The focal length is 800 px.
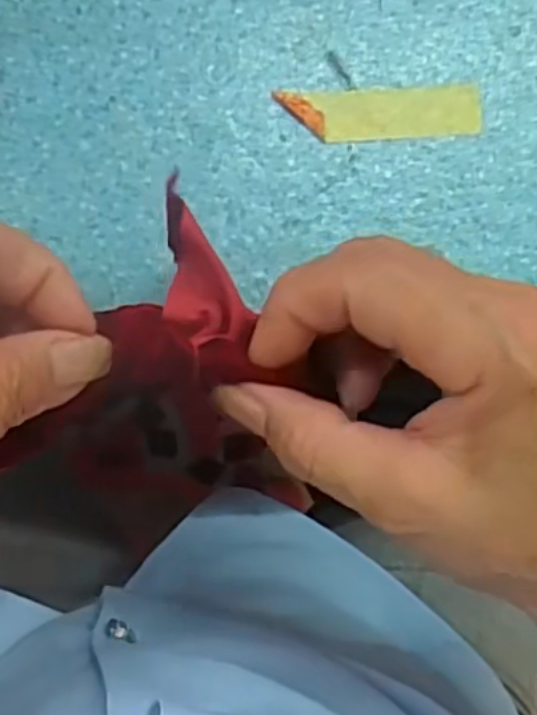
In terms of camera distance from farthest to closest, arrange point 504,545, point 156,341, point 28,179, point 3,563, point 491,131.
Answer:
1. point 3,563
2. point 491,131
3. point 28,179
4. point 156,341
5. point 504,545

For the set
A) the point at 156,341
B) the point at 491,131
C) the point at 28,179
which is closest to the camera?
the point at 156,341

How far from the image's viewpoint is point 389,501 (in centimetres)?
19.1

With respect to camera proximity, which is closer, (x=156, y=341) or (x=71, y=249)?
(x=156, y=341)

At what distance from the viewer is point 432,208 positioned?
283 millimetres

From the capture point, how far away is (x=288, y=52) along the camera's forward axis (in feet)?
0.905

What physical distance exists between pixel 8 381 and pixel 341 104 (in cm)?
15.4

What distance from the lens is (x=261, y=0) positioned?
27.5 centimetres

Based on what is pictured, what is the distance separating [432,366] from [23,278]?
10.1 cm

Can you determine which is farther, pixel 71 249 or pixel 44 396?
pixel 71 249

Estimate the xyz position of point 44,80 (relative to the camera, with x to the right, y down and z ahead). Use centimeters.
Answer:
(-7.3, -9.0, 26.2)

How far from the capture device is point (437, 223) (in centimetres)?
28.2

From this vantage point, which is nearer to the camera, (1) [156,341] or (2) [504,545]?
(2) [504,545]

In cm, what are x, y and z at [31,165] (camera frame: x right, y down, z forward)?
(-7.7, -6.2, 26.1)

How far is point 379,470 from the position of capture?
192 millimetres

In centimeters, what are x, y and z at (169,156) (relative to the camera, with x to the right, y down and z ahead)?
(-3.3, -6.7, 26.8)

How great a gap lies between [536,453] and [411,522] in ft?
0.108

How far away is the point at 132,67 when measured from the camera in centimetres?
26.8

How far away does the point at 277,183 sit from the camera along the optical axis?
0.274m

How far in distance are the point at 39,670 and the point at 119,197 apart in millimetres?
169

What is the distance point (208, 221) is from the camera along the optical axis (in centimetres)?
26.9

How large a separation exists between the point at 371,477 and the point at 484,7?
18.8 centimetres

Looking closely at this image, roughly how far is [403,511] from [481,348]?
0.142ft
